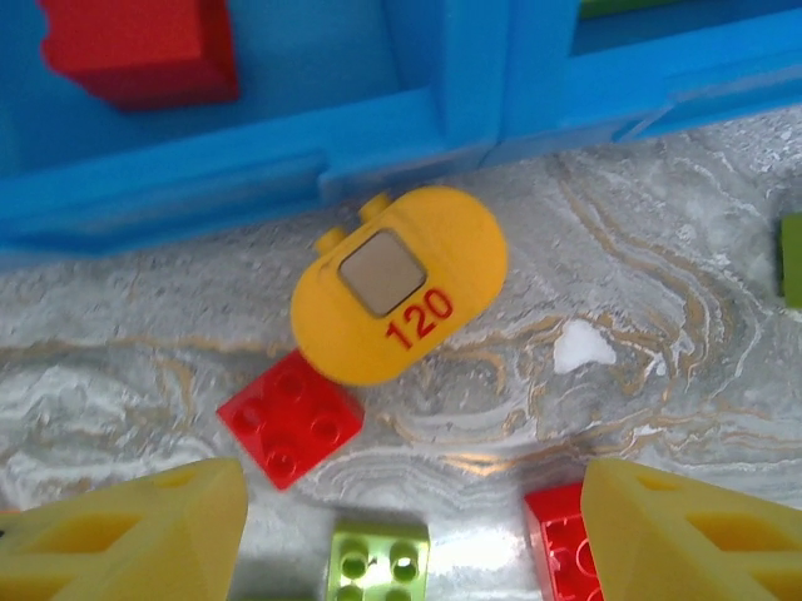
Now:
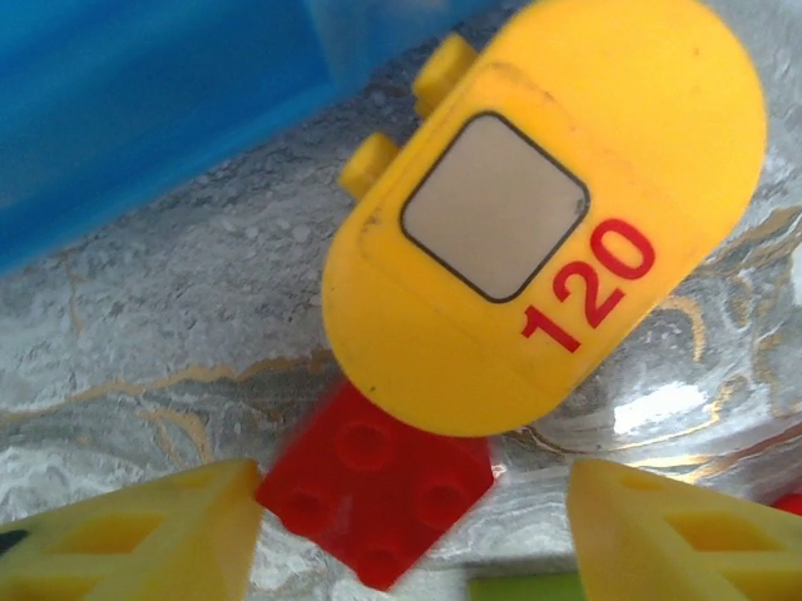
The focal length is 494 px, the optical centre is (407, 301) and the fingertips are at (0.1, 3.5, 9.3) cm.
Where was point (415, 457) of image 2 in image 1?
[319, 403]
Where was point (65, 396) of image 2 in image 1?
[107, 339]
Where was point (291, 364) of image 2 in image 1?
[258, 348]
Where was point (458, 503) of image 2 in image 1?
[336, 435]
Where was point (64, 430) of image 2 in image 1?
[98, 361]
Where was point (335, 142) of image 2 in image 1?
[316, 227]
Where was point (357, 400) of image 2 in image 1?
[296, 357]
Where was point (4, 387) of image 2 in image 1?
[68, 325]
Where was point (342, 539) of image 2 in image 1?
[264, 446]
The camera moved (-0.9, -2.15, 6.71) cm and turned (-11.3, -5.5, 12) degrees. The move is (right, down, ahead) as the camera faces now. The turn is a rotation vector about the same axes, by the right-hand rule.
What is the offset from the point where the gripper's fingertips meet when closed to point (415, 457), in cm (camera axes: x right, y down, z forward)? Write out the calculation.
Same point in image 1: (319, 403)
Lens distortion: small
Without the rotation = (319, 403) rotated by (11.3, 5.5, -12) degrees = (381, 315)
Disparity in y = 315 - 457 = -142 px
Pixels from centre = 315 - 301 = 14 px
Depth = (focal length * move down - pixels from centre * move ahead) / disparity = (494 * (-2.15) - 14 * 6.71) / (-142) = (-1062.1 - 93.94) / (-142) = -1156.04 / (-142) = 8.1 cm
Right of the camera = (x - centre x) * depth / focal length = (415 - 407) * 8.1 / 494 = 0.1 cm
Down from the camera = (y - centre y) * depth / focal length = (457 - 301) * 8.1 / 494 = 2.6 cm
Offset = (right, down, depth) - fingertips = (0.1, 2.6, 8.1) - (0.1, 3.5, 9.3) = (0.0, -0.9, -1.2) cm
Would closing now pinch that exact spot? maybe
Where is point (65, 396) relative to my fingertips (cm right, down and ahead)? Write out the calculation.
Same point in image 1: (107, 339)
Lens distortion: small
Without the rotation = (107, 339) rotated by (11.3, 5.5, -12) degrees = (174, 296)
Disparity in x = 174 - 65 = 109 px
Pixels from centre = 174 - 407 = -233 px
Depth = (focal length * move right - pixels from centre * move ahead) / disparity = (494 * (-0.9) - (-233) * 6.71) / 109 = (-444.6 - (-1563.43)) / 109 = 1118.83 / 109 = 10.3 cm
Right of the camera = (x - centre x) * depth / focal length = (65 - 407) * 10.3 / 494 = -7.1 cm
Down from the camera = (y - centre y) * depth / focal length = (396 - 301) * 10.3 / 494 = 2.0 cm
Offset = (right, down, depth) - fingertips = (-7.1, 2.0, 10.3) - (0.1, 3.5, 9.3) = (-7.2, -1.5, 1.0) cm
Would closing now pinch that exact spot? no
